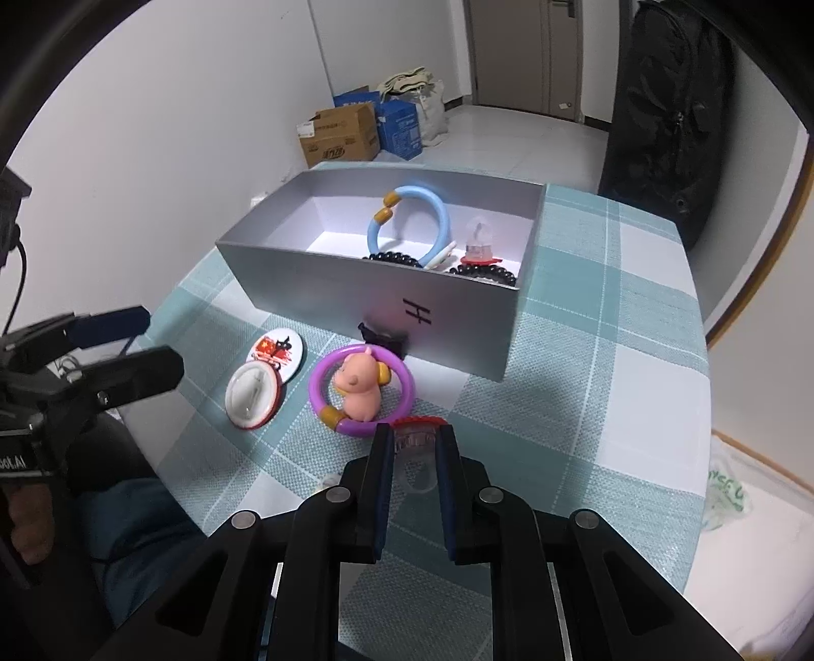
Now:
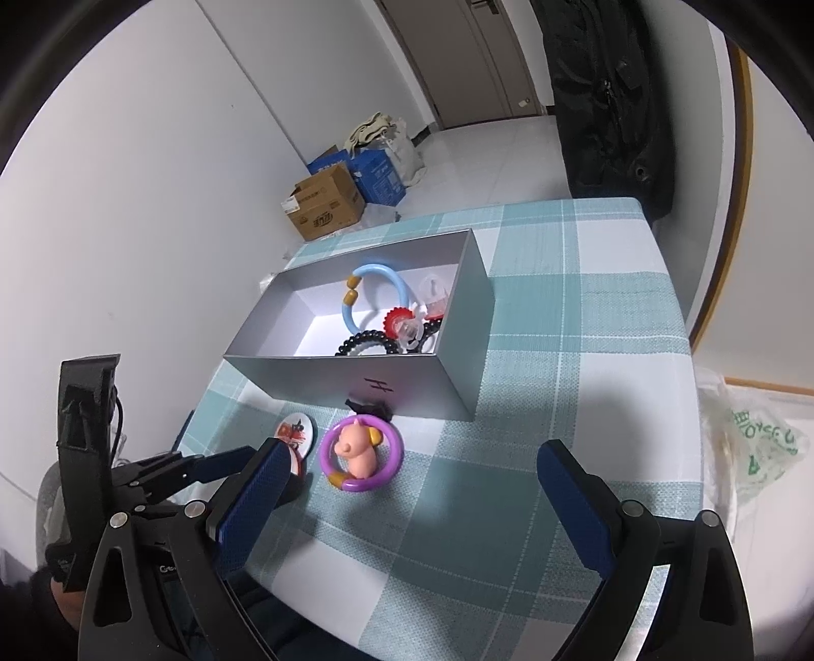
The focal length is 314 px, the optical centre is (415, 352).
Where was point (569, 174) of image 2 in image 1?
[603, 181]
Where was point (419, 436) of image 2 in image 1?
[436, 385]
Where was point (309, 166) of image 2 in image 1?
[336, 98]
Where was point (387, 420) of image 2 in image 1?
[401, 358]
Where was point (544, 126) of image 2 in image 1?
[577, 133]
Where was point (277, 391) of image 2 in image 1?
[265, 298]
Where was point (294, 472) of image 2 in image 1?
[271, 396]
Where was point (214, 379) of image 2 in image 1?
[190, 275]
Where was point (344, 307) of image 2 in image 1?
[373, 224]
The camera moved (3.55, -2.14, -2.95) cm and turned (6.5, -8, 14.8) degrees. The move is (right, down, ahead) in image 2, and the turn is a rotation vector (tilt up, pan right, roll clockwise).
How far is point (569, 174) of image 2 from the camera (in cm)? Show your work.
Match in image 1: (603, 181)
Lens distortion: too large to triangulate
Depth by eye ≈ 39.5 cm
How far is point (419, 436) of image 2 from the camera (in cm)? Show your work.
Match in image 1: (436, 385)
Lens distortion: small
With the camera's turn undone = (436, 385) rotated by (-6.5, 8, -14.8) degrees = (494, 410)
Parallax in x = 494 - 419 = 75 px
Pixels from centre = 494 - 415 = 79 px
Depth = (focal length · move right - pixels from centre · move ahead) / parallax = (314 · 3.55 - 79 · (-2.95)) / 75 = (1114.7 - (-233.05)) / 75 = 1347.75 / 75 = 18.0 cm
